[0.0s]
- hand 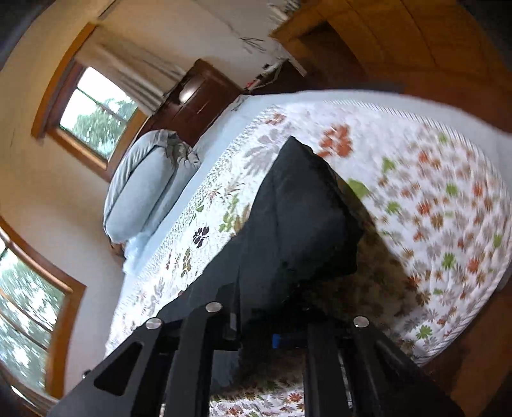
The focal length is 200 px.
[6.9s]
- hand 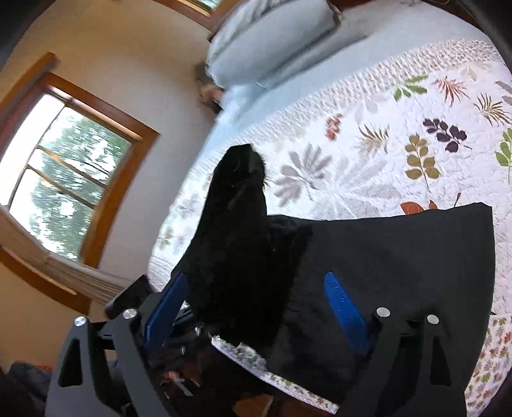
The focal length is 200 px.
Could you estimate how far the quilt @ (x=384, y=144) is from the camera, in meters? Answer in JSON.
{"estimate_m": 0.28}
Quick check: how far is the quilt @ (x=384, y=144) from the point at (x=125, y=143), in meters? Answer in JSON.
{"estimate_m": 1.88}
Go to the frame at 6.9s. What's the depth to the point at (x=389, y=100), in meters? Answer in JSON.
{"estimate_m": 0.29}
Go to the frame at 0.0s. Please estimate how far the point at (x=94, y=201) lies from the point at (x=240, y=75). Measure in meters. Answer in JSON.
{"estimate_m": 2.30}
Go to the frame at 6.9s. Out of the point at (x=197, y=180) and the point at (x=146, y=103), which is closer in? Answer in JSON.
{"estimate": "point at (x=197, y=180)"}
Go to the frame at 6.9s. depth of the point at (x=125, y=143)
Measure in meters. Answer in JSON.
{"estimate_m": 1.41}
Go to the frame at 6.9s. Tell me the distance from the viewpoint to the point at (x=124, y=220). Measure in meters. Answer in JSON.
{"estimate_m": 1.33}
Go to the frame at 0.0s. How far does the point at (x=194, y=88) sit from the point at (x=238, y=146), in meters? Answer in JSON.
{"estimate_m": 1.49}
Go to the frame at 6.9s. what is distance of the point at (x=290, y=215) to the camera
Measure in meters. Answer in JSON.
{"estimate_m": 0.40}
